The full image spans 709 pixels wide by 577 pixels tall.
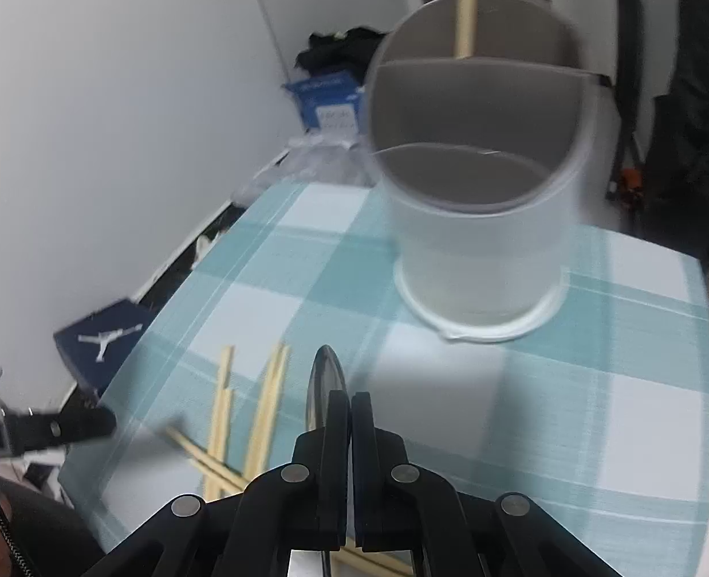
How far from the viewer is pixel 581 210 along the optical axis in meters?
0.84

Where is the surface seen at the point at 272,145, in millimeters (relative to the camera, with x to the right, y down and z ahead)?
(-293, -519, 1181)

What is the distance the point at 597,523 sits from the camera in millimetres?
116

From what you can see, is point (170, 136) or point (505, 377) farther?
point (170, 136)

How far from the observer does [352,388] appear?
20.3 cm

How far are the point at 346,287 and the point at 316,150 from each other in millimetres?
945

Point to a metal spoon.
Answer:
(326, 378)

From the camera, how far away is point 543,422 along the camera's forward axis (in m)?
0.16

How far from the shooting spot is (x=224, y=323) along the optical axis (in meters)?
0.26

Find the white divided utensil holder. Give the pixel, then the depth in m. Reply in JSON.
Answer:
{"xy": [477, 199], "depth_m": 0.132}

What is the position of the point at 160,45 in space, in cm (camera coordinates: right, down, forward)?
(-52.7, -67.9, 69.3)

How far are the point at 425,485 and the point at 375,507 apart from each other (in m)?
0.01

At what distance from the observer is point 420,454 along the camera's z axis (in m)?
0.17

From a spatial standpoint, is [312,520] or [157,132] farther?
[157,132]

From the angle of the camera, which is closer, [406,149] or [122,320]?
[406,149]

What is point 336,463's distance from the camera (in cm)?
8.2

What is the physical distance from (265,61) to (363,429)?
50.82 inches

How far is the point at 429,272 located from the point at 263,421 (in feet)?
0.43

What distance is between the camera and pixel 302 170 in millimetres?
991
